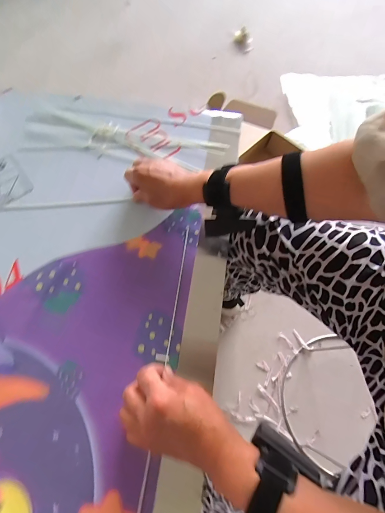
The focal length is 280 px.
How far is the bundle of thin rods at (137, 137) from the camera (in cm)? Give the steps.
Edges: (25, 124), (225, 151)
Physical size: about 35.8 cm
Size in the image = sqrt((225 - 25)^2 + (151 - 124)^2) = 202 px
Depth = focal length * physical size / size in the image = 280 * 35.8 / 202 = 49.6 cm
